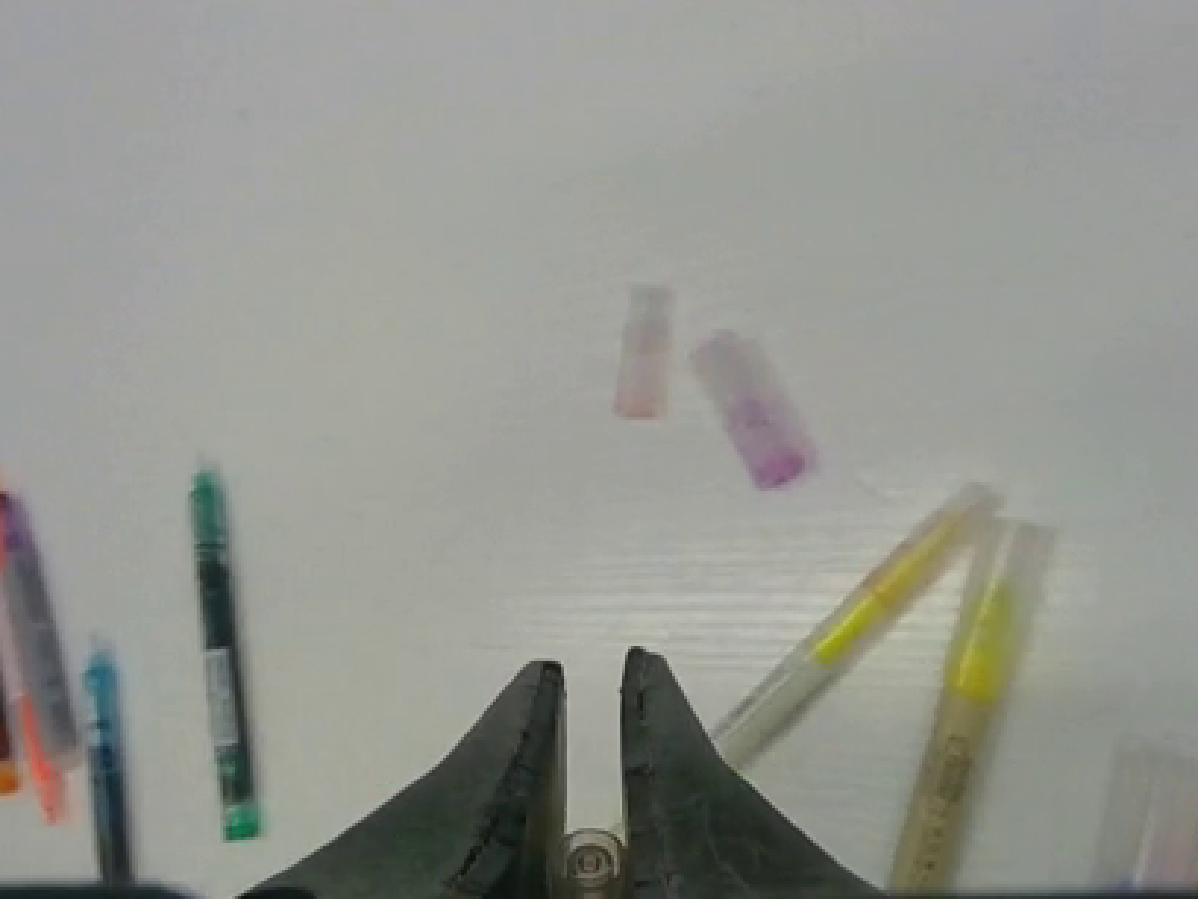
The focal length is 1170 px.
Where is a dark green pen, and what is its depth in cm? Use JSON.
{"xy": [204, 500], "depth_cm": 37.1}
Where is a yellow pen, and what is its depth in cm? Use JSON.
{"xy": [838, 644], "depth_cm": 26.7}
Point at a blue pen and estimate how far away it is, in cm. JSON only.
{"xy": [98, 677], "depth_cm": 39.0}
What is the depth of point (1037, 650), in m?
0.246
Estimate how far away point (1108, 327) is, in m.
0.246
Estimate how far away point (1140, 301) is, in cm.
24.3
